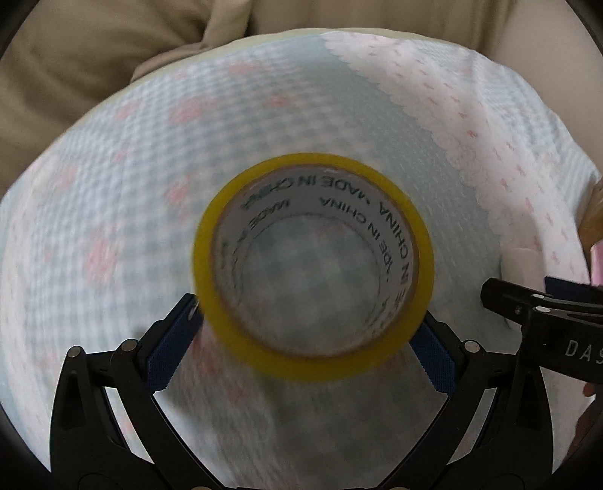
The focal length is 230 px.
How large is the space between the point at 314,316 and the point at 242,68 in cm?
26.3

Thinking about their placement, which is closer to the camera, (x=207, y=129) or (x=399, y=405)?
(x=399, y=405)

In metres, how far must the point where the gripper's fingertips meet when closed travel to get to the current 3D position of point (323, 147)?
0.094

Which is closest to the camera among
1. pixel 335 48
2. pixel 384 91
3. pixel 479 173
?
pixel 479 173

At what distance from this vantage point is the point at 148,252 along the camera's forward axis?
11.2cm

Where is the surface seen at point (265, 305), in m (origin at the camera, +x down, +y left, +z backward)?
(0.033, 0.017, -0.103)

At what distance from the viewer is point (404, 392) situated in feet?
0.279

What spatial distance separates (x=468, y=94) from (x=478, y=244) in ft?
0.751

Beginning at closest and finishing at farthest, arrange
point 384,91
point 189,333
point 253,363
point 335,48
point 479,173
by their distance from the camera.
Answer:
point 253,363
point 189,333
point 479,173
point 384,91
point 335,48

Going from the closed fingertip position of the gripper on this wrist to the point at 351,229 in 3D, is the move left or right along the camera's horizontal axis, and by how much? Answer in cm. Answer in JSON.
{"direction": "right", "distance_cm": 2.6}

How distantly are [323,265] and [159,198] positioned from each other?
0.364 feet

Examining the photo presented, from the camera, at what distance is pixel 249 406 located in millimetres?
81

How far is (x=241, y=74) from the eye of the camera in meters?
0.203

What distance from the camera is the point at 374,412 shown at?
0.081 m

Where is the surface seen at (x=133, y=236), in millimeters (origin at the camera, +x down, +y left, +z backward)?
(2, 105, -117)

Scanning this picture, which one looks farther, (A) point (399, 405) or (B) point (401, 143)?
(B) point (401, 143)

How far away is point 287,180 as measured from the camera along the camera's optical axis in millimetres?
104

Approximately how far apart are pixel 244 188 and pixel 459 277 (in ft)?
0.398

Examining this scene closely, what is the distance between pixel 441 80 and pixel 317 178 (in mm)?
263

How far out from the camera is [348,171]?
0.099m

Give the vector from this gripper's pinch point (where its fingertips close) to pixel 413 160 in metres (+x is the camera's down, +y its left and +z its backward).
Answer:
(-0.086, -0.079, -0.014)

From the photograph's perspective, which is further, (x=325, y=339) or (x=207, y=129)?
(x=207, y=129)

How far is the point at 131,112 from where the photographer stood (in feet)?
0.615

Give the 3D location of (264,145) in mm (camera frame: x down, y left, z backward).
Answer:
(-59, 26, -147)

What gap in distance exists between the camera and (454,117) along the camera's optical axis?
0.563 feet

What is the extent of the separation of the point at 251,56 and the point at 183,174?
0.207 meters

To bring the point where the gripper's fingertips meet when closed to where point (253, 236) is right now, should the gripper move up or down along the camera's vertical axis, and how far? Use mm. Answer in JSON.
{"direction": "up", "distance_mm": 33}
